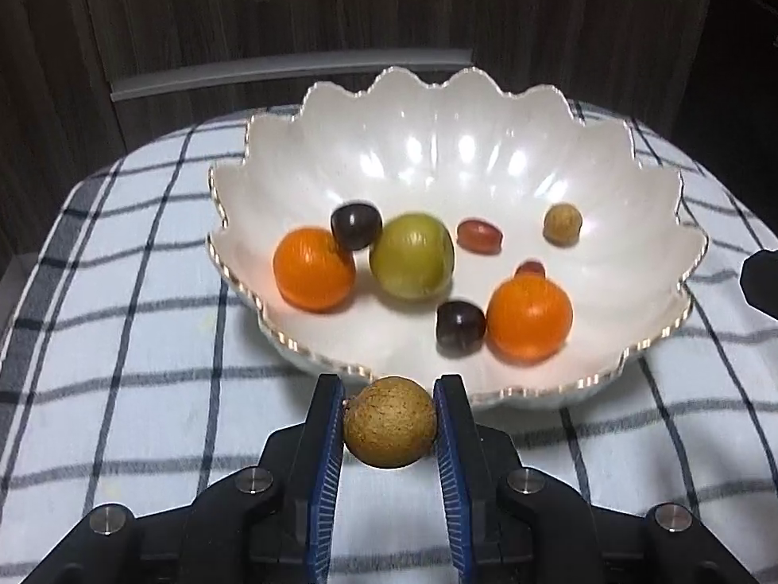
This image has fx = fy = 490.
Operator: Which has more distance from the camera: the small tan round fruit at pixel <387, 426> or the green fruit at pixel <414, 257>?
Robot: The green fruit
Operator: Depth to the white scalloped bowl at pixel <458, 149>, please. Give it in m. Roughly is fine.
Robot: About 0.37 m
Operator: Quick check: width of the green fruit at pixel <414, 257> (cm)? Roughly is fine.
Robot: About 5 cm
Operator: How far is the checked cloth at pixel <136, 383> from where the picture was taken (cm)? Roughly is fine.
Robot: About 24 cm
